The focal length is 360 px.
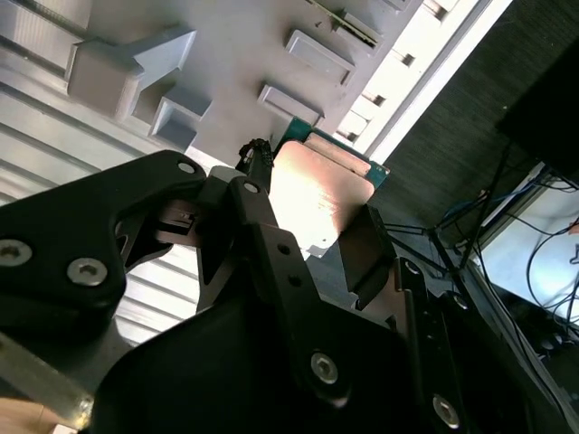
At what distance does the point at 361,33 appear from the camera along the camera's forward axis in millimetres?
260

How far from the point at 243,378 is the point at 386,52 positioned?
0.945ft

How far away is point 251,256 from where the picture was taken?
0.089m

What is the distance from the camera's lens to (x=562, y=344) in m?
1.656

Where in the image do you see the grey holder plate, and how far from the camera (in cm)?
(227, 54), 29.1 cm

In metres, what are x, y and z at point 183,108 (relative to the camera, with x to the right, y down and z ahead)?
(-0.081, -0.082, 0.277)

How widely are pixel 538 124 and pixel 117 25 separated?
1143 mm

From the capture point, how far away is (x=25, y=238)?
64mm

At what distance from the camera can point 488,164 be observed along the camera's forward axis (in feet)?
4.087

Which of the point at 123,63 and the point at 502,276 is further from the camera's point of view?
the point at 502,276

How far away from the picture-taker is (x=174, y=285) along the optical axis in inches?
17.21

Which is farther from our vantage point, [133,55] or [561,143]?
[561,143]

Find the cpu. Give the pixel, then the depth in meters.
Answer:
[317,190], 0.149 meters

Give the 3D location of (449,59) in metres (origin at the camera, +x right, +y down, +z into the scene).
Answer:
(0.134, -0.129, 0.295)

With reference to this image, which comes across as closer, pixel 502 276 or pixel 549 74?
pixel 549 74

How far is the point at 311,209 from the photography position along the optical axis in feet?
0.507

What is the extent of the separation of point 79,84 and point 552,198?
1385 mm

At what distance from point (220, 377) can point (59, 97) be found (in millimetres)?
347

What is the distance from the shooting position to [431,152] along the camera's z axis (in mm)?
1225
